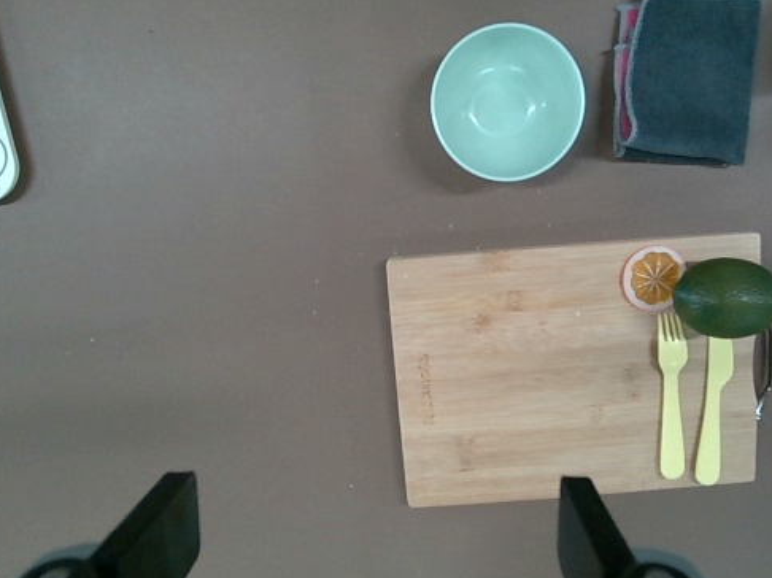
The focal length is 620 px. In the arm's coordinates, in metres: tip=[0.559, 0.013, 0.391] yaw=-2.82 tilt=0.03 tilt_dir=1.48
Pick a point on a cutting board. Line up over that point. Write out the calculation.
Cutting board: pixel (528, 377)
Where the gripper would land: (413, 272)
Offset right in the image ≈ 0.102 m
Offset up in the image ≈ -0.097 m
Image right, in the arm's axes = (cos(yaw), sin(yaw)) = (cos(-2.82), sin(-2.82)) = (-0.949, -0.316)
Image up, in the arm's axes = (-sin(yaw), cos(yaw)) = (0.316, -0.949)
Move = offset right * image right + offset up * image up = 0.102 * (-0.949, -0.316) + (-0.097) * (0.316, -0.949) = (-0.127, 0.060) m
Goal = tip + move = (0.559, 0.013) + (-0.127, 0.060) = (0.432, 0.073) m
Length of the move = sqrt((-0.127)^2 + 0.060^2) = 0.140 m
Already lined up (within 0.02 m)? 0.140 >= 0.02, so no
